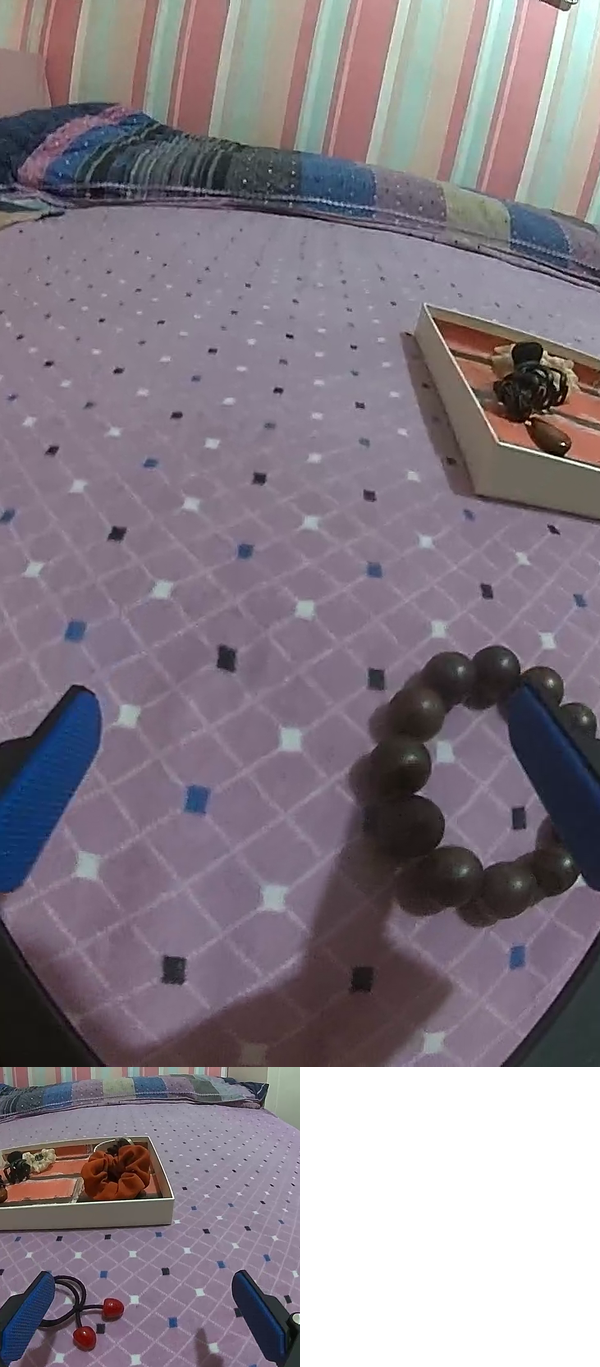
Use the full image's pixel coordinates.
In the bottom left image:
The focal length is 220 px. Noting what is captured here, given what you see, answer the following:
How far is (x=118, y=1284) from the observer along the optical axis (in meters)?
0.173

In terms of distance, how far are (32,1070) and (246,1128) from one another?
166.1 cm

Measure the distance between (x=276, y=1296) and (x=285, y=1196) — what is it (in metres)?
0.200

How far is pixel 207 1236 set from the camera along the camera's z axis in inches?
8.83

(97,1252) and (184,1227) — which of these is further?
(184,1227)

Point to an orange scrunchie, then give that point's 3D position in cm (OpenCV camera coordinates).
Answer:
(119, 1174), at (-4.0, -5.6, 27.9)

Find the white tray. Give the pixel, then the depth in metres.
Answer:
(57, 1217), 0.218 metres

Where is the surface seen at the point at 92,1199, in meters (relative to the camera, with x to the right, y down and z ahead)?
(-0.077, -0.023, 0.282)

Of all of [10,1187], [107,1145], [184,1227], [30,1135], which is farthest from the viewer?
[30,1135]

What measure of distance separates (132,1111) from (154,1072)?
930 millimetres

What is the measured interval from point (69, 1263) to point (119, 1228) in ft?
0.223

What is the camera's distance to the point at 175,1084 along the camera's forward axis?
100.8 centimetres

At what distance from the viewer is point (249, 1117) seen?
32.46 inches

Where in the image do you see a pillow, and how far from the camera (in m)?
(89, 1091), 0.937 m

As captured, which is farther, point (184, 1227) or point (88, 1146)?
point (88, 1146)

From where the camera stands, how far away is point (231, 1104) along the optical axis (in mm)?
1055

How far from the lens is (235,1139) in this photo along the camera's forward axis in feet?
1.693

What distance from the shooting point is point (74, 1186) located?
311mm

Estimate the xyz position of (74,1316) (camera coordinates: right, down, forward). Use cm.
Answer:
(-5.7, 7.6, 14.5)

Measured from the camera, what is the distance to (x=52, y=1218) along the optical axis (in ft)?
0.716
